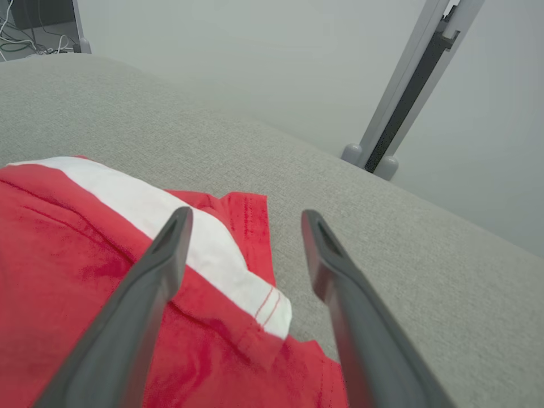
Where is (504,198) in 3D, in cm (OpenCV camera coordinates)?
(49.1, -1.1, 61.0)

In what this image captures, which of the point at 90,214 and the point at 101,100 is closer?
the point at 90,214

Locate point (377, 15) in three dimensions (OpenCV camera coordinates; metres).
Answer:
(0.203, -0.367, 0.570)

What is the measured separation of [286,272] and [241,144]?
0.199 meters

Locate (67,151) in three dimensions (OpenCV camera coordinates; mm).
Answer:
(-210, -54, 265)

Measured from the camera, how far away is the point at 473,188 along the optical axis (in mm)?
632

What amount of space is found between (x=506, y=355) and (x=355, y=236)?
13.8 centimetres

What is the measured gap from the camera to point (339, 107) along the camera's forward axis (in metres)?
0.685

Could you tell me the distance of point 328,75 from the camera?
0.663m

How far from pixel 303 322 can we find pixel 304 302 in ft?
0.050

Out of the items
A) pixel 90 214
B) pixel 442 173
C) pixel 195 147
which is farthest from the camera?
pixel 442 173

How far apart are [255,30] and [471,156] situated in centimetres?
56.9

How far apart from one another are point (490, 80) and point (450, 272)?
472 millimetres

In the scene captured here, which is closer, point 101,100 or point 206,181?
point 206,181

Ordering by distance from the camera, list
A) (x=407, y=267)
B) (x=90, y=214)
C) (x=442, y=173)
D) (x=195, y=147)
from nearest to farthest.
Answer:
(x=90, y=214) < (x=407, y=267) < (x=195, y=147) < (x=442, y=173)

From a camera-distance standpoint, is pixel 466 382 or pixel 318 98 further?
pixel 318 98

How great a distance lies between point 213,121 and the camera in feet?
1.280

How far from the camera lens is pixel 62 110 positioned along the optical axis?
0.324 m

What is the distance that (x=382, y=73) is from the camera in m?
0.611

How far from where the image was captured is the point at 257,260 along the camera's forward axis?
0.610 ft

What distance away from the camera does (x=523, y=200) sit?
592 millimetres

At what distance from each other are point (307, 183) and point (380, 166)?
47.1cm

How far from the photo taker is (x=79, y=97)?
0.360 m
